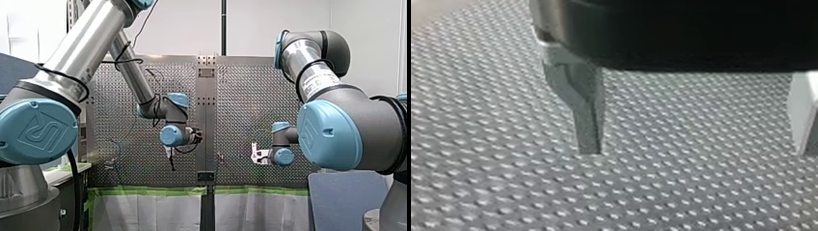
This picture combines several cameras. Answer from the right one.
### How far is the spot at pixel (461, 142) from where the picture was taken? No need to be exact.
52 cm

### Distance of the spot at pixel (686, 137) from the lens? No need to be exact.
59 cm

### I'd like the distance from the camera to the spot at pixel (800, 215). No need to be exact.
51 cm

### Identify the one closer to the camera: the spot at pixel (435, 210) or the spot at pixel (644, 80).
the spot at pixel (435, 210)

### Not the pixel distance, the real one: how far is the spot at pixel (704, 91) from the spot at pixel (755, 152)? No need to be exact.
13 cm

